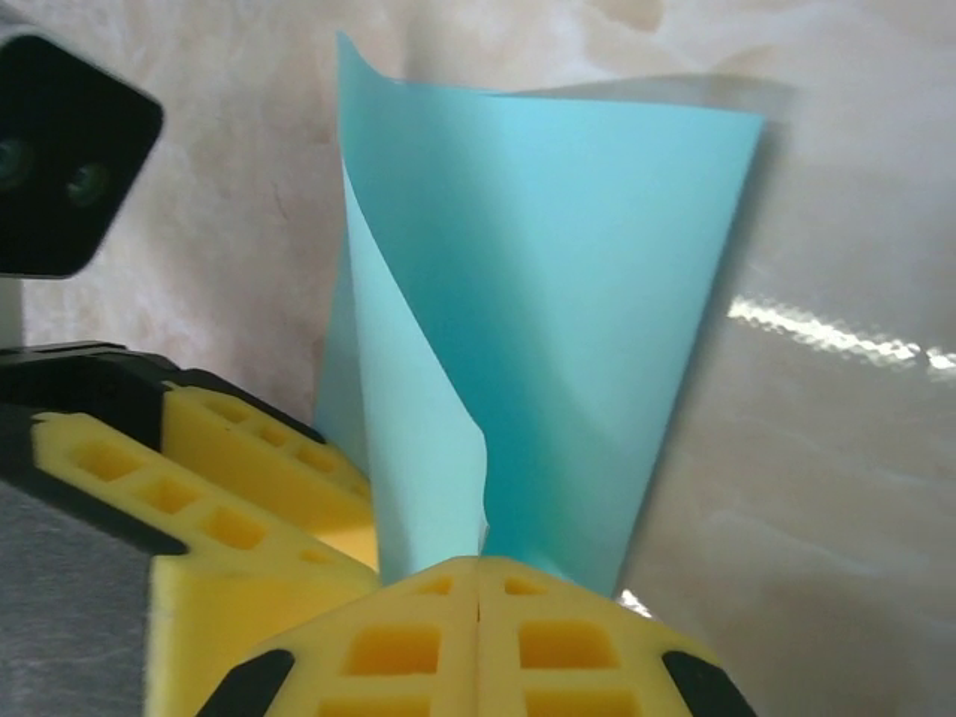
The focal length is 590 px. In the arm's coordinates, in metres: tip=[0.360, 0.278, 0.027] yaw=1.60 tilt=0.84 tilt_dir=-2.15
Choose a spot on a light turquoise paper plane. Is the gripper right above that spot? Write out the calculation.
Light turquoise paper plane: pixel (535, 238)
Going straight down, the gripper lands at: (539, 562)
Offset right in the picture ≈ 0.001 m
Offset up in the picture ≈ 0.057 m
Picture right, in the arm's axes = (cos(yaw), sin(yaw)) = (cos(1.60), sin(1.60)) = (-0.029, 1.000)
Picture up, in the arm's axes = (-sin(yaw), cos(yaw)) = (-1.000, -0.029)
Move = offset right * picture right + offset up * picture up = 0.001 * (-0.029, 1.000) + 0.057 * (-1.000, -0.029) = (-0.057, -0.001) m
Target = tip + move = (0.360, 0.278) + (-0.057, -0.001) = (0.303, 0.277) m
Length of the move = sqrt((-0.057)^2 + (-0.001)^2) = 0.057 m
Lined up (within 0.02 m)? 0.057 >= 0.02, so no
